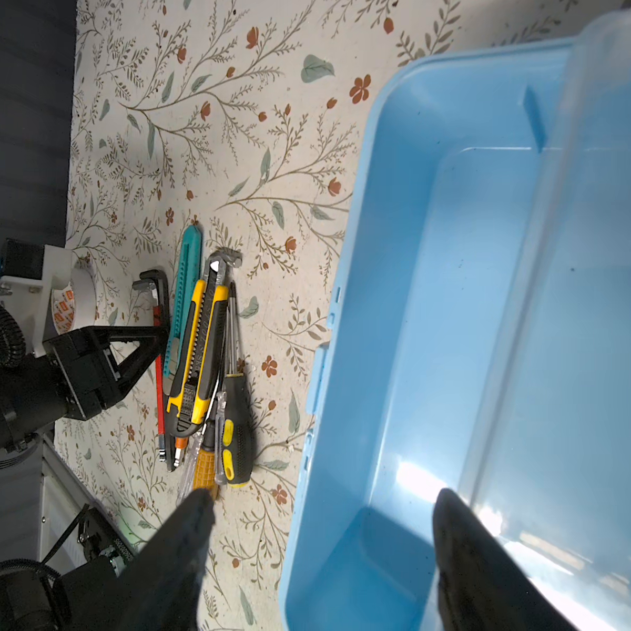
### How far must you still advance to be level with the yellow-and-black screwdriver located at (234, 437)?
approx. 15.1 centimetres

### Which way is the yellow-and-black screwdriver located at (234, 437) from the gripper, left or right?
left

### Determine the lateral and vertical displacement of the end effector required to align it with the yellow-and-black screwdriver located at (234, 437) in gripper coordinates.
left by 6.9 centimetres, down by 12.9 centimetres

